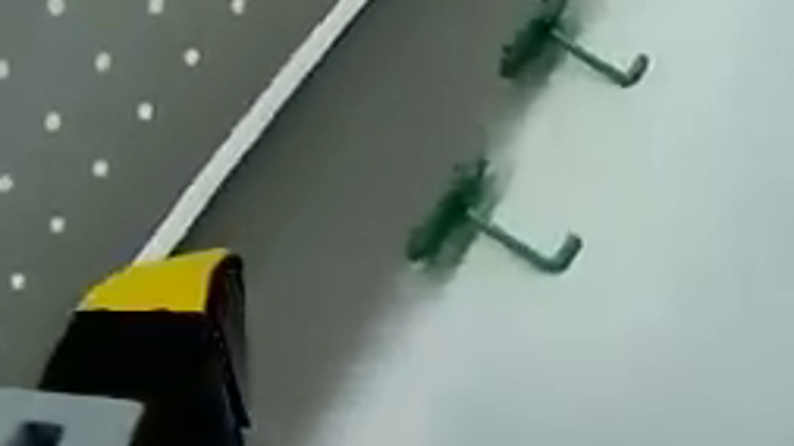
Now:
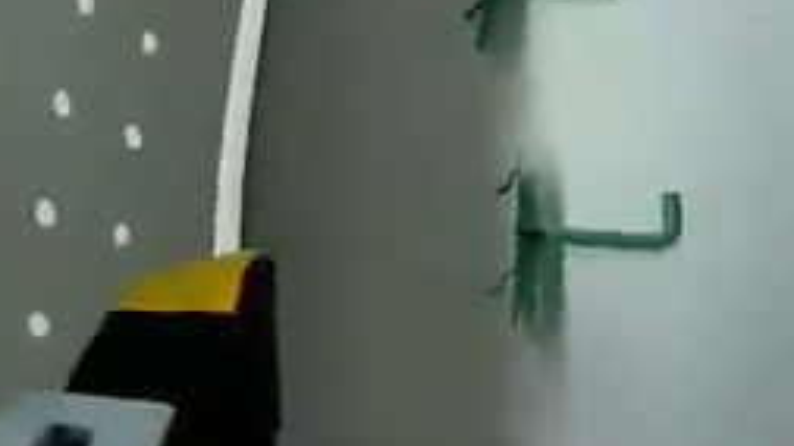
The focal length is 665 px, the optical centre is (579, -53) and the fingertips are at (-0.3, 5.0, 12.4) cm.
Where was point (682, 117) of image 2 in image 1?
[631, 190]
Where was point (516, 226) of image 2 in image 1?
[451, 197]
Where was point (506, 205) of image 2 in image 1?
[451, 178]
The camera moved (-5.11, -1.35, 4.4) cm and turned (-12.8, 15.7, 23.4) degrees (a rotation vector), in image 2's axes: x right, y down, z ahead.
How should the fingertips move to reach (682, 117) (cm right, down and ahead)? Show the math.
Match in image 1: (631, 190)
Lens distortion: small
Corrected for the turn = (631, 190) rotated by (12.8, -15.7, -23.4) degrees = (513, 33)
Disparity in x = 513 - 682 = -169 px
Pixels from centre = 513 - 579 = -66 px
Depth = (focal length × move right - pixels from centre × move ahead) / disparity = (665 × (-5.11) - (-66) × 4.4) / (-169) = (-3398.15 - (-290.4)) / (-169) = -3107.75 / (-169) = 18.4 cm
Right of the camera ≈ 2.9 cm
Down from the camera ≈ 4.9 cm
Offset = (right, down, depth) - fingertips = (2.9, 4.9, 18.4) - (-0.3, 5.0, 12.4) = (3.2, -0.1, 6.0) cm
Between the fingers? no
